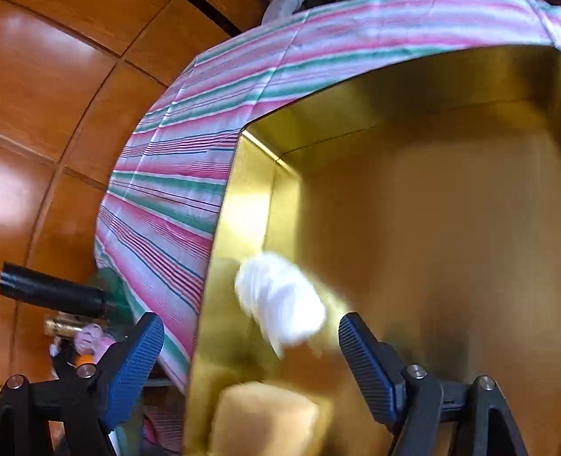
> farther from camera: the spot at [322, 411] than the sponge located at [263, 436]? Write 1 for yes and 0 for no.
1
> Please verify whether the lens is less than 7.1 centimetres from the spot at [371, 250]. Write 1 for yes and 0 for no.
0
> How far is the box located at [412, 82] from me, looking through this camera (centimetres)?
Close to 15.3 centimetres.
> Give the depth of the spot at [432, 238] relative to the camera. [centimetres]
Approximately 14.9 centimetres.
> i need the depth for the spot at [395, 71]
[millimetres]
149 millimetres, roughly.
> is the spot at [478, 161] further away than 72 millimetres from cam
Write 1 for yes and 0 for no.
1
